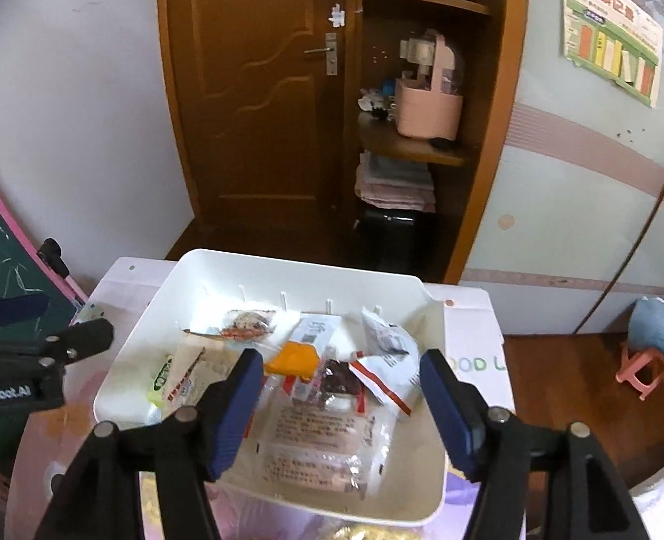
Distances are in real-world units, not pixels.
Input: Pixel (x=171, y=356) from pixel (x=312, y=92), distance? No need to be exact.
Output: 120 cm
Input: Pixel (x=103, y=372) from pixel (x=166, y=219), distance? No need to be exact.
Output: 123 cm
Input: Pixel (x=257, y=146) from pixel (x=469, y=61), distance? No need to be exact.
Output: 103 cm
